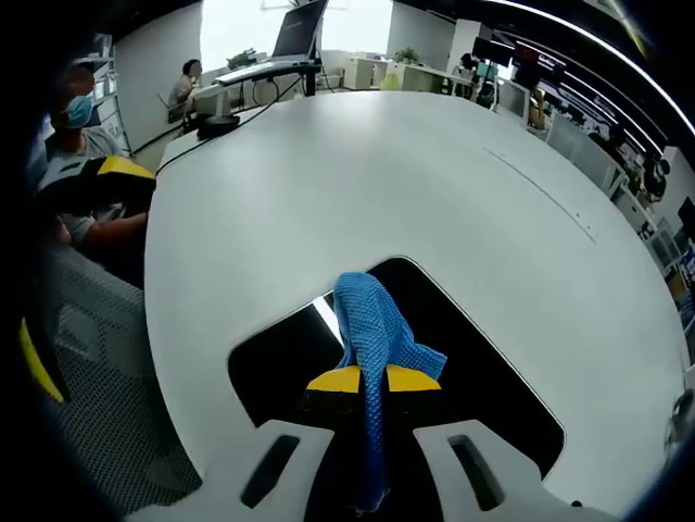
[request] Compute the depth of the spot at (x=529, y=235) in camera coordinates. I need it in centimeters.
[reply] 22.2
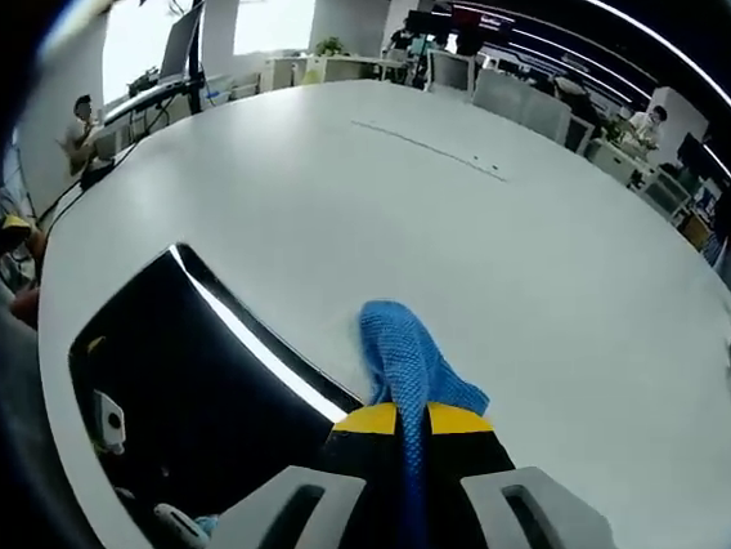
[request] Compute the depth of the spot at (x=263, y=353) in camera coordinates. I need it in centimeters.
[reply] 13.9
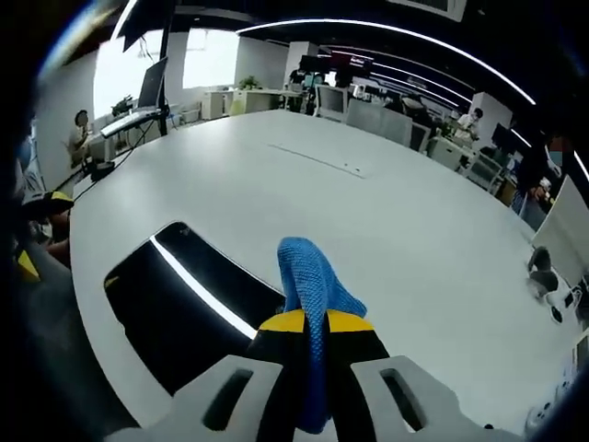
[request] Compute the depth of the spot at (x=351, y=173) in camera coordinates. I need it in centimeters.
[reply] 44.7
